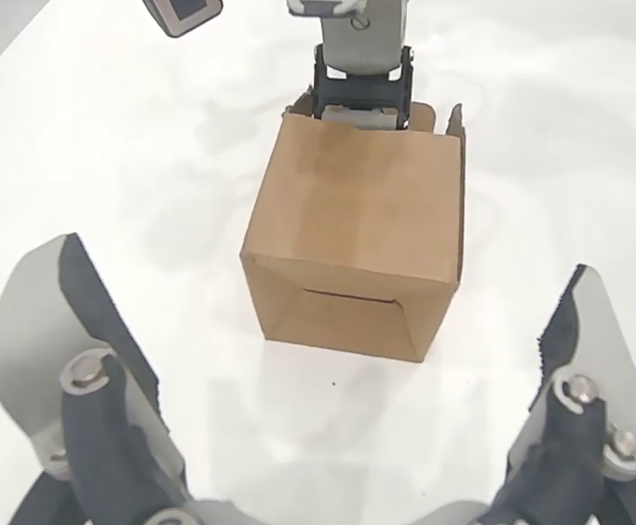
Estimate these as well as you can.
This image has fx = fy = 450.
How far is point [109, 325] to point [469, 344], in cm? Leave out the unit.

18

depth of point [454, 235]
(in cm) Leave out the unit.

17

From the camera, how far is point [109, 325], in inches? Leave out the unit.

4

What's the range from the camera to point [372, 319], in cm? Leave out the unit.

19

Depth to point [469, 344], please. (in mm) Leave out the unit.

226

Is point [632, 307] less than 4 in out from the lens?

No

